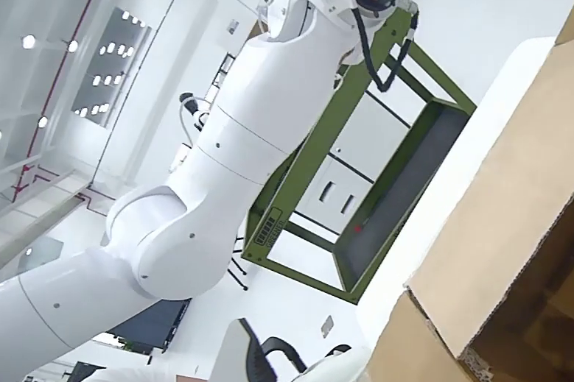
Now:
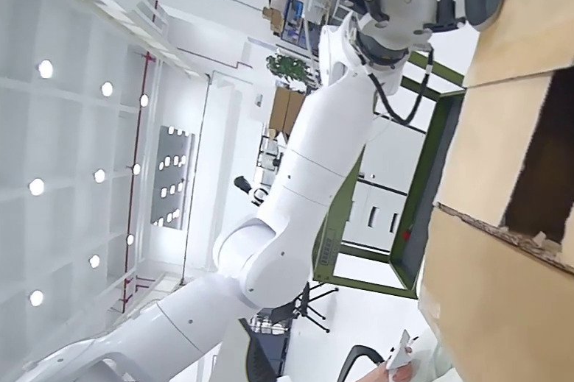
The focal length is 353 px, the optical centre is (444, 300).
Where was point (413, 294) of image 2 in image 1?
[350, 299]
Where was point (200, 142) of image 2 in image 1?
[154, 38]
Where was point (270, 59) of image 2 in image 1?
out of view
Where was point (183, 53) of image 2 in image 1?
out of view
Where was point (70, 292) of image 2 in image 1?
out of view
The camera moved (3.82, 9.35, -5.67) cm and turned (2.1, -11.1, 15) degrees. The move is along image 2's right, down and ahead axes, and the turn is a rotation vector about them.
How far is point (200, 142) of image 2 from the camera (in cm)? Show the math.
Match in image 1: (154, 38)
Lens distortion: too large to triangulate
Depth ≈ 546.4 cm
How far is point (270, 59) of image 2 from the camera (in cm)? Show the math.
Match in image 1: out of view, so can't triangulate
Depth ≈ 506.8 cm
